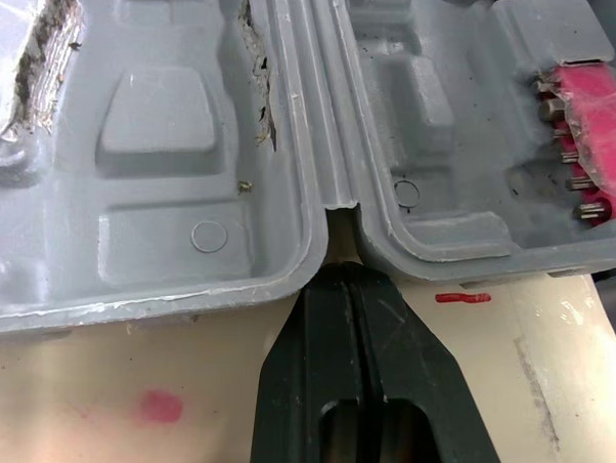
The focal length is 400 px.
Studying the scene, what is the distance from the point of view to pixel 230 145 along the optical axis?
0.319 feet

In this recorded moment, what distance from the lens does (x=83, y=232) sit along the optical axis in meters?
0.087

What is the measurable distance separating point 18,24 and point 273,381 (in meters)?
0.106

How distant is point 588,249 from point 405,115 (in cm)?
5.5

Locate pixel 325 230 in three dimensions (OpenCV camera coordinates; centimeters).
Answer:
(0.4, 0.0, 7.9)

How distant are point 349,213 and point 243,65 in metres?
0.052

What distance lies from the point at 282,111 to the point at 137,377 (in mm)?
66

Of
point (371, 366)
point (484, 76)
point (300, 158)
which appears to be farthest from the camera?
point (484, 76)

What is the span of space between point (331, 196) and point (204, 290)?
0.033 m

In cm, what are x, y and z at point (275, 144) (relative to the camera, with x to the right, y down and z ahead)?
(-0.7, -2.0, 9.2)

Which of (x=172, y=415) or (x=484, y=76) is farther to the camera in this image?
(x=484, y=76)

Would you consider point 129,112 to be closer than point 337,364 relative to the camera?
No

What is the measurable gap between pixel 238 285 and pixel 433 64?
8.8 centimetres

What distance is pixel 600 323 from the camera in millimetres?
106

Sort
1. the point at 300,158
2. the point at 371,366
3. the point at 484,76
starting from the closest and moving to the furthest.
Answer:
the point at 371,366, the point at 300,158, the point at 484,76

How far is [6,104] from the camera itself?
3.56 inches

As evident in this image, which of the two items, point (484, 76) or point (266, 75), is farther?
point (484, 76)

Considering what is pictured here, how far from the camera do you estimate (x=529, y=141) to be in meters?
0.116

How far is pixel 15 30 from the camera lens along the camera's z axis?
0.097 m

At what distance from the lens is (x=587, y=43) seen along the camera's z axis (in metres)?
0.116

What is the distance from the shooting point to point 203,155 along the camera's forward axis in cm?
9.6

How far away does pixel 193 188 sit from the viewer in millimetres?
92

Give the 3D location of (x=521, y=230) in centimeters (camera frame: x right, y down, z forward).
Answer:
(5.7, 0.0, 10.6)
